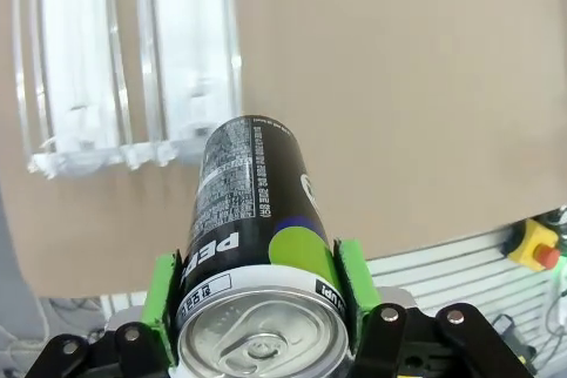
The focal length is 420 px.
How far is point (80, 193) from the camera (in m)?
0.423
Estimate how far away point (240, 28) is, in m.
0.408
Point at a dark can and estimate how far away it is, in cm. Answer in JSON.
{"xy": [262, 308], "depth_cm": 11.2}
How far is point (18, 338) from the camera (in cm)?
139.7
